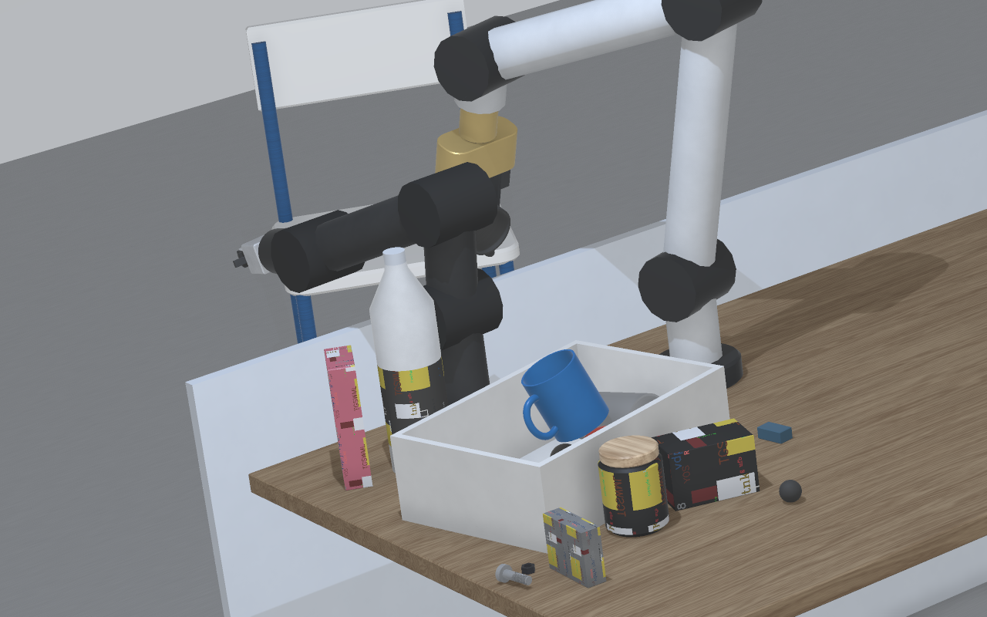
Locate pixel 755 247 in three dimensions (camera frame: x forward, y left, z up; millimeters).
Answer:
(5290, -407, 95)

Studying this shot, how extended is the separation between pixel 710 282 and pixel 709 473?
0.435 metres

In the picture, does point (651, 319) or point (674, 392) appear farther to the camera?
point (651, 319)

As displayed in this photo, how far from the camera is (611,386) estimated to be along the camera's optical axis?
4.673 meters

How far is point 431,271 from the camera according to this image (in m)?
4.685

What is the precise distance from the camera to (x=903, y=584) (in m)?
5.618

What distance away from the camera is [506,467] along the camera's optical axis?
169.94 inches

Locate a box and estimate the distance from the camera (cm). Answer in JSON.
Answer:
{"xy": [574, 547], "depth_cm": 419.9}

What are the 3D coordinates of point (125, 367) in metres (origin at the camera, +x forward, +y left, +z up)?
(7.319, 0.793, -0.127)

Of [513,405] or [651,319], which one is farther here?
[651,319]

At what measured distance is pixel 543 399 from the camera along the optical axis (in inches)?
176.26

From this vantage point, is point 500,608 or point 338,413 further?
point 338,413

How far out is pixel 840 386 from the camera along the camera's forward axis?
4.744 meters

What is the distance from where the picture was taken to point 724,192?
313.35 inches

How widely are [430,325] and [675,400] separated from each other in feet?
1.163

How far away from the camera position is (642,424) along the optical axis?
4420 mm

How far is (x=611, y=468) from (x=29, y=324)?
3584mm

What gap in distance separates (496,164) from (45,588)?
5.563 ft
